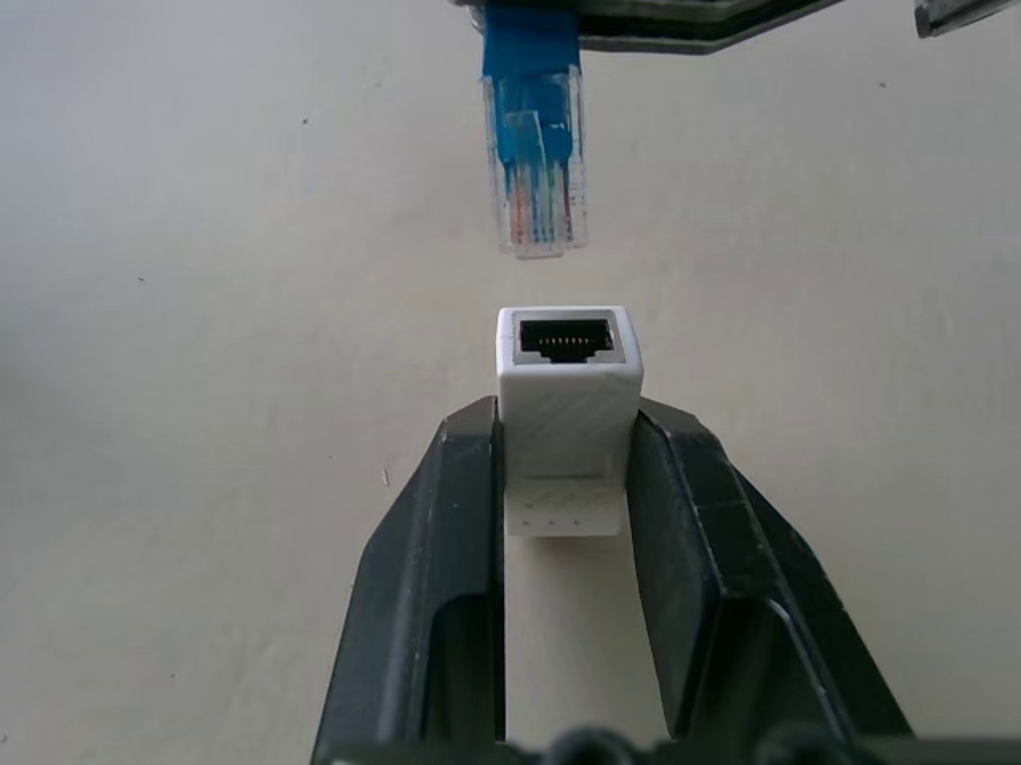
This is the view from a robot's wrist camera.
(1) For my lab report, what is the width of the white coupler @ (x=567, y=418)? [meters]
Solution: It's about 0.019m across.
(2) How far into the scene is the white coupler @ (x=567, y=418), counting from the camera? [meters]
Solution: Close to 0.088m.
